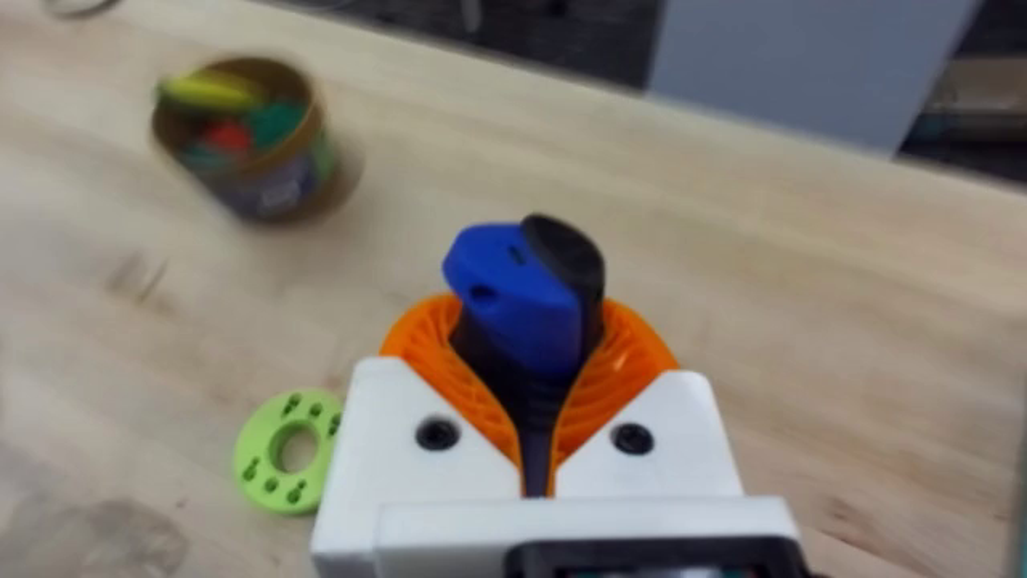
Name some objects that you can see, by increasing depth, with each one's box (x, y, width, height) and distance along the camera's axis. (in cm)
green plastic ring: [233, 390, 109, 125]; 42.9 cm
yellow toy banana: [157, 71, 109, 43]; 50.4 cm
brown bucket: [151, 58, 188, 164]; 51.5 cm

